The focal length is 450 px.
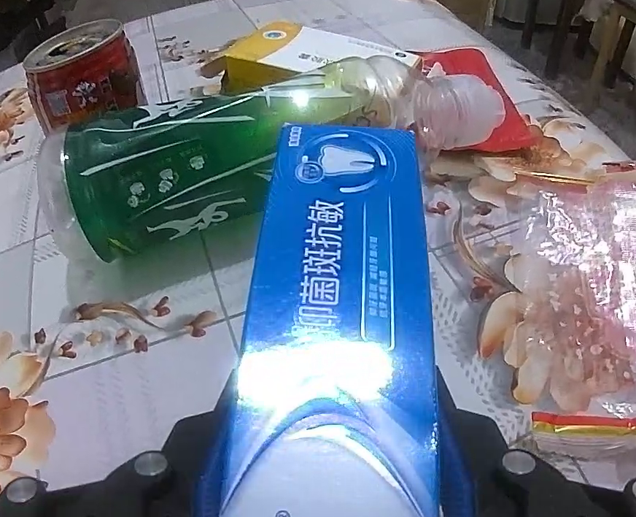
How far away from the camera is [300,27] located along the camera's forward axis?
29.8 centimetres

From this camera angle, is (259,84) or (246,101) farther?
(259,84)

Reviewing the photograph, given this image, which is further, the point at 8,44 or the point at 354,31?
the point at 8,44

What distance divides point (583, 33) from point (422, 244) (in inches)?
73.24

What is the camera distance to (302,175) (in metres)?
0.134

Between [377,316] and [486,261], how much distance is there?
121 millimetres

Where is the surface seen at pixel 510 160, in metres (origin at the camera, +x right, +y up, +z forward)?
(0.119, 0.062, 0.256)

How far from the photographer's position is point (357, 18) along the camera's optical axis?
1.343ft

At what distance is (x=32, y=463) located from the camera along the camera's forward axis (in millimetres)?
144

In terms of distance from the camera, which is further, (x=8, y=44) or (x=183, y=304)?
(x=8, y=44)

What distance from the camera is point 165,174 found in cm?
17.3

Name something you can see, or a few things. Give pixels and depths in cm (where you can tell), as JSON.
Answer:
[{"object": "red wrapper", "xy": [512, 128]}, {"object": "green plastic bottle", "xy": [189, 171], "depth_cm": 17.6}, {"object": "red can", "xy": [81, 79], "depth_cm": 18.6}]

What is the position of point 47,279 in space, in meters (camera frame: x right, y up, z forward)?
(-0.145, -0.010, 0.208)

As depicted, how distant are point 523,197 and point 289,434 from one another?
20.4 centimetres

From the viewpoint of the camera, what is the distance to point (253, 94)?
0.604 ft

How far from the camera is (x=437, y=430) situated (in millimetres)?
88

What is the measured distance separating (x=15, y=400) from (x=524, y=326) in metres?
0.232

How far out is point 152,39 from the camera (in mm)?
408
